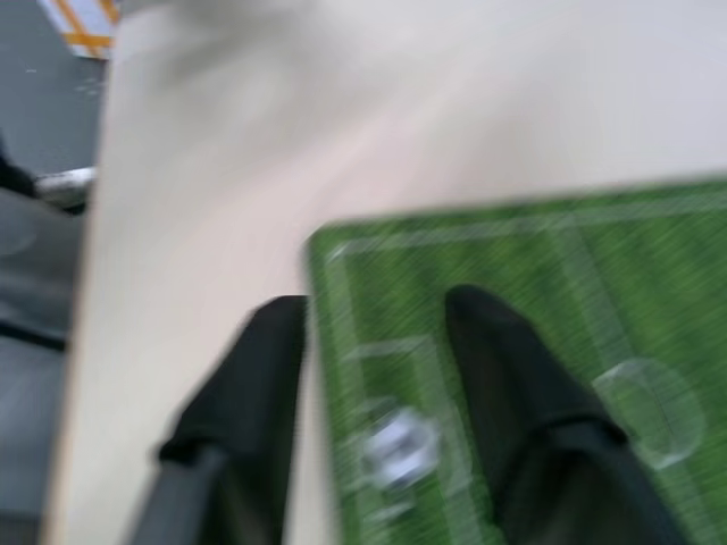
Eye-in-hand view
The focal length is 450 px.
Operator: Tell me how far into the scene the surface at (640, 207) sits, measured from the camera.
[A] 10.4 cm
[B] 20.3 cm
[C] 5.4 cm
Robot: [B]
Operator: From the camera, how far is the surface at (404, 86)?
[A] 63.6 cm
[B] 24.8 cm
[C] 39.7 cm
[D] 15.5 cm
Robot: [B]
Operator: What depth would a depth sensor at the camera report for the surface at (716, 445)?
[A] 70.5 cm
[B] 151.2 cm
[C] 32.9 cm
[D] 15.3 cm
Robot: [D]
